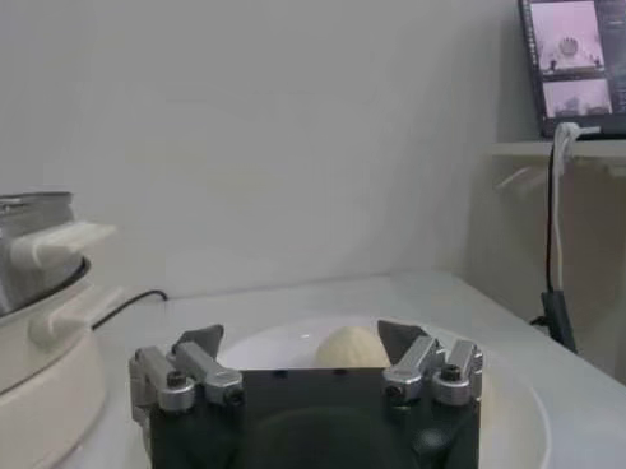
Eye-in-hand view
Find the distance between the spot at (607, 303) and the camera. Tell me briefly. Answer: About 856 mm from the camera.
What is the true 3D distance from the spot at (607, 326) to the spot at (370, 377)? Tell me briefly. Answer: Somewhere around 902 mm.
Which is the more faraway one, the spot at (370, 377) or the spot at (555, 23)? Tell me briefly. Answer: the spot at (555, 23)
